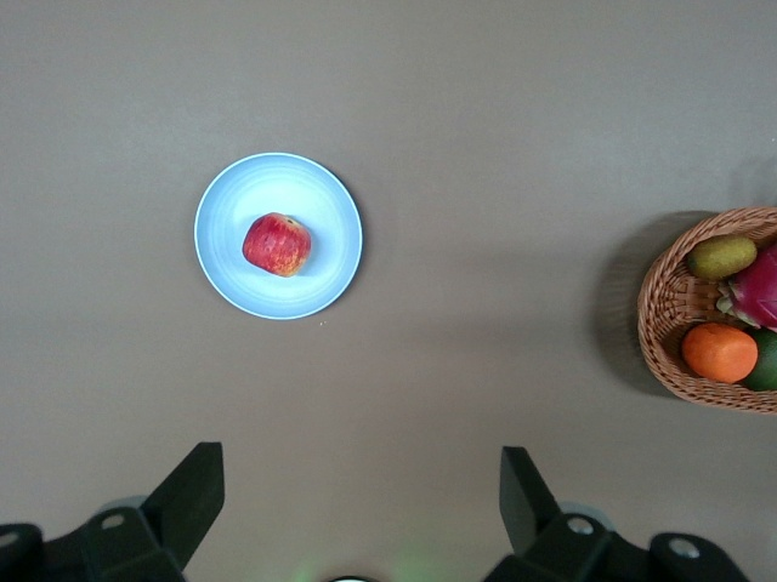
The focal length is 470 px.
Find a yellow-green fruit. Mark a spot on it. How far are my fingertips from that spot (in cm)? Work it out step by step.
Where the fingertips would meet: at (362, 474), depth ≈ 16.4 cm
Yellow-green fruit: at (719, 257), depth ≈ 53.0 cm
Forward = object depth - fingertip depth = 53.0 - 16.4 = 36.6 cm
Right of the fingertips ≈ 38.2 cm
Down from the fingertips ≈ -10.6 cm
Total distance = √(forward² + right² + down²) = √(36.6² + 38.2² + (-10.6)²) = 54.0 cm
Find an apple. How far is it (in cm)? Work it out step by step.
Pixel: (276, 245)
Opposite edges: (249, 229), (306, 258)
Size in pixels = √((306 - 249)² + (258 - 229)²) = 64 px
Physical size ≈ 7.0 cm
Distance = focal length × physical size / size in pixels = 470 × 7.0 / 64 = 51.4 cm
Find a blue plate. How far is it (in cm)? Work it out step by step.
Pixel: (289, 184)
Opposite edges: (218, 175), (338, 295)
Size in pixels = √((338 - 218)² + (295 - 175)²) = 170 px
Physical size ≈ 19.9 cm
Distance = focal length × physical size / size in pixels = 470 × 19.9 / 170 = 55.0 cm
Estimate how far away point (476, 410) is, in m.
0.64
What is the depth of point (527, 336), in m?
0.62
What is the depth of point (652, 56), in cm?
54.8
